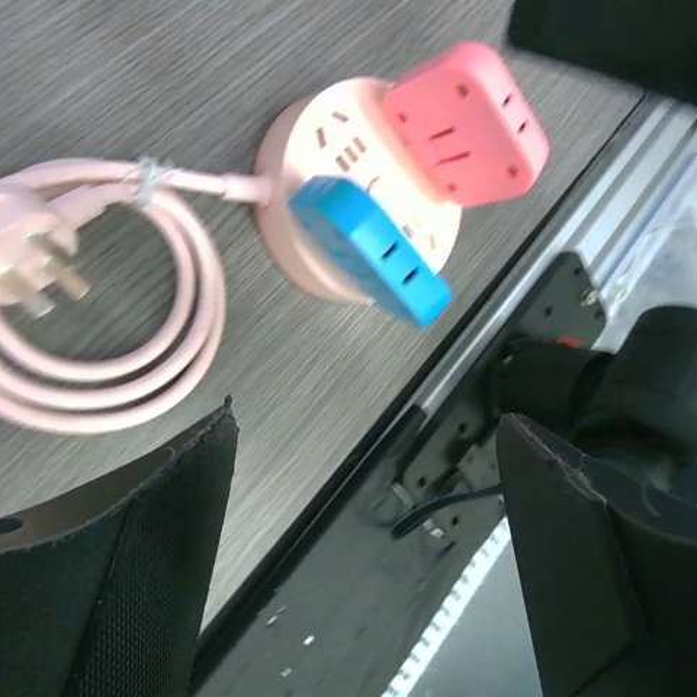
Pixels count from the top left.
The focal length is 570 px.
Operator: If a line-scan sensor read this frame column by column starting from the left edge, which would it capture first, the blue plug or the pink socket?
[A] the pink socket
[B] the blue plug
Robot: [B]
Operator: Does a tool sliding straight from the blue plug to the pink socket move toward the image's right edge?
[A] no
[B] yes
Robot: [B]
